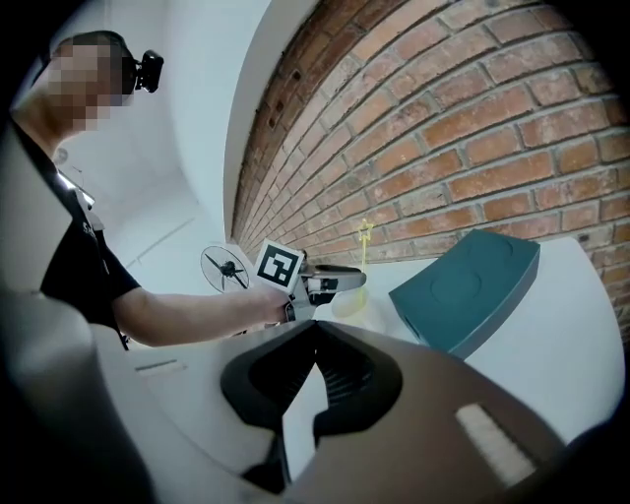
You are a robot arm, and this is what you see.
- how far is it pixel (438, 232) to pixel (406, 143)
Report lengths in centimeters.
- That's roughly 21.5 cm.
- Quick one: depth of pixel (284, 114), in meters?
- Roughly 0.370 m from the viewpoint.
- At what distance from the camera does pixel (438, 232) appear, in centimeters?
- Pixel (438, 232) sits about 29.5 cm away.
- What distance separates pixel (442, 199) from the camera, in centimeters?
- The camera is 25.2 cm from pixel (442, 199).
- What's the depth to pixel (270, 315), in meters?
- Close to 0.228 m.
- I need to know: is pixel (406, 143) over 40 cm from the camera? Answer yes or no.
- no
